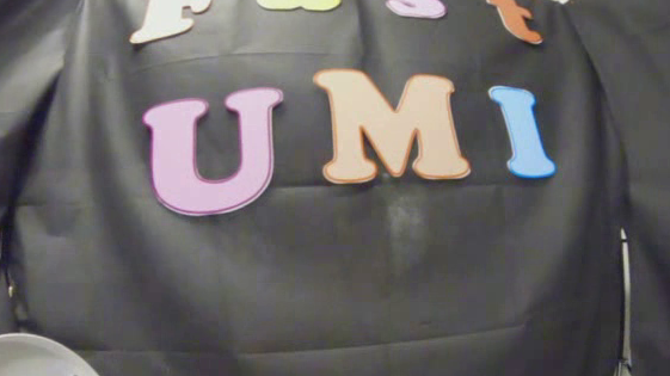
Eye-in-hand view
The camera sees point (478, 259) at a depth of 781 mm.
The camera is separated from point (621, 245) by 910 mm.
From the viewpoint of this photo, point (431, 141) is 861 mm away.
